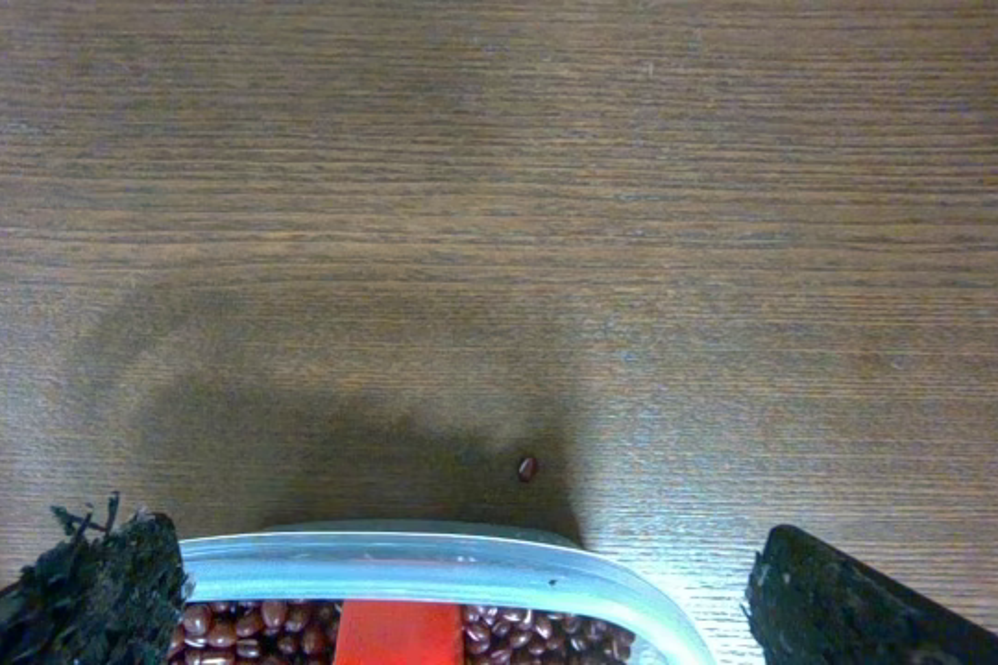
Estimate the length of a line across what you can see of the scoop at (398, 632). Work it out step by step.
Real size ~ 3.2 cm
Edges: (339, 632), (462, 632)
Size in pixels = 462 - 339 = 123 px
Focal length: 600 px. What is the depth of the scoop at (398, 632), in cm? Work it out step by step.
Depth = focal length * real size / size in pixels = 600 * 3.2 / 123 = 15.6 cm
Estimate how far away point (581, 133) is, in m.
0.194
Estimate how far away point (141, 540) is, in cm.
8.4
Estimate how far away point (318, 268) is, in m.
0.199
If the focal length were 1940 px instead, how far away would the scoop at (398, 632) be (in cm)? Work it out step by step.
Depth = focal length * real size / size in pixels = 1940 * 3.2 / 123 = 50.5 cm
